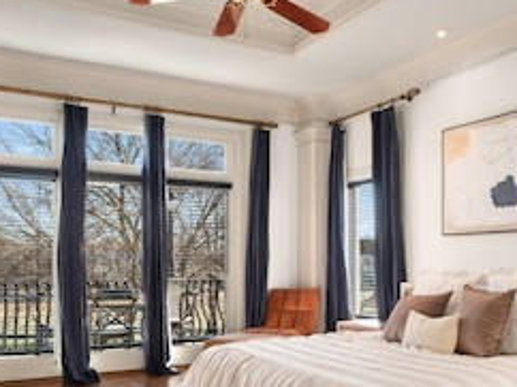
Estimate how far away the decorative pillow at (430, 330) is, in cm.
371.9
